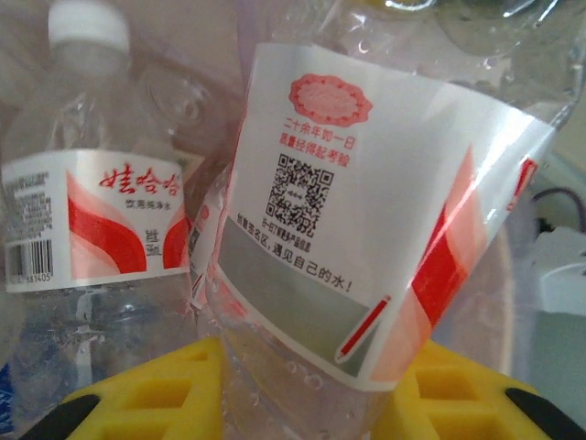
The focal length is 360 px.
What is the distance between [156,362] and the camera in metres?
0.076

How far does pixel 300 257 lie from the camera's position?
0.219ft

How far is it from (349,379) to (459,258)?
0.029 meters

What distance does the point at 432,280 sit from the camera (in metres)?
0.062

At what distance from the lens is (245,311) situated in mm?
74

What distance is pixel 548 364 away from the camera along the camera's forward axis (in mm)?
454

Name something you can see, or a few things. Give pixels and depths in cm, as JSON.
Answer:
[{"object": "bottle", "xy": [366, 229], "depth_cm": 6.2}]

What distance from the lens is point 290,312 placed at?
68 mm

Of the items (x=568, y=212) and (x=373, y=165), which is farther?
(x=568, y=212)

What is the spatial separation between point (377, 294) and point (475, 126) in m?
0.031

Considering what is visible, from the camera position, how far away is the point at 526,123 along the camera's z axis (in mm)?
56

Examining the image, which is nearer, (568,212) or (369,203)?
(369,203)

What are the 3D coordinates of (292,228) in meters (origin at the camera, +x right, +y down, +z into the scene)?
(0.000, 0.002, 0.067)

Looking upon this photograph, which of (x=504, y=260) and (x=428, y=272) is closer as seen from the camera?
(x=428, y=272)

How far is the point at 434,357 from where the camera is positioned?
7.7 cm

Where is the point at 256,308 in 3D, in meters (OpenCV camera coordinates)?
(-0.007, 0.018, 0.072)

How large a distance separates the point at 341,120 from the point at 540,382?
535 mm

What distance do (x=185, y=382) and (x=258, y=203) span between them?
38 mm
